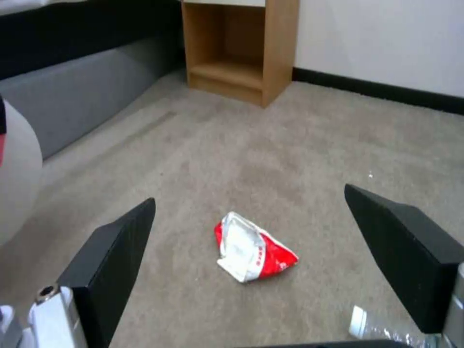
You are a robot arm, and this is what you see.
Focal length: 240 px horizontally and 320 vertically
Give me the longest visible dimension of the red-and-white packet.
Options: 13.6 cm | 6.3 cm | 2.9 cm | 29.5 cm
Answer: 13.6 cm
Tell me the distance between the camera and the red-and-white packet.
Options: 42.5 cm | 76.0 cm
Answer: 42.5 cm
